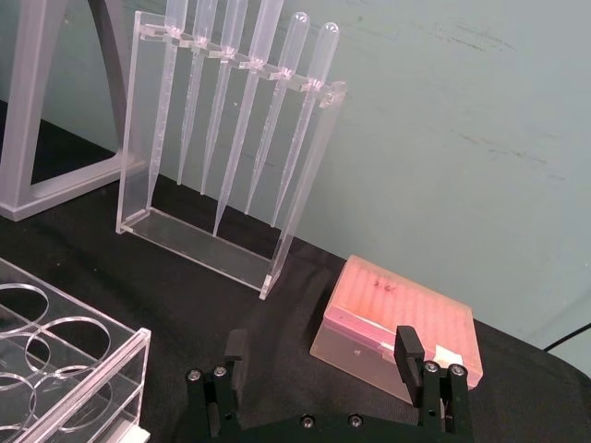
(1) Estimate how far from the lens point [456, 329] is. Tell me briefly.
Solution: In this image, the depth of point [456, 329] is roughly 285 mm.
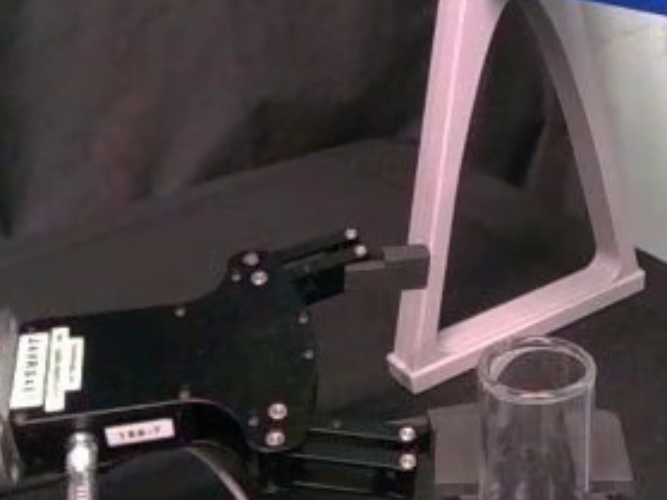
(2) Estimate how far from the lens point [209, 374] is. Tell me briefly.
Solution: In this image, the depth of point [209, 374] is roughly 327 mm.
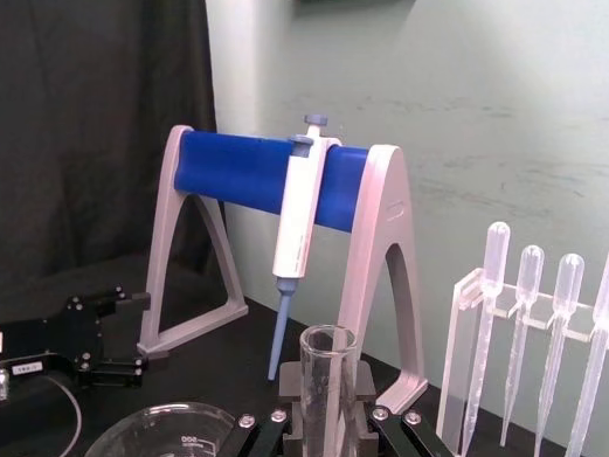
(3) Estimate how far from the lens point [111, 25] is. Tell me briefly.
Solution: In this image, the depth of point [111, 25] is roughly 768 mm.
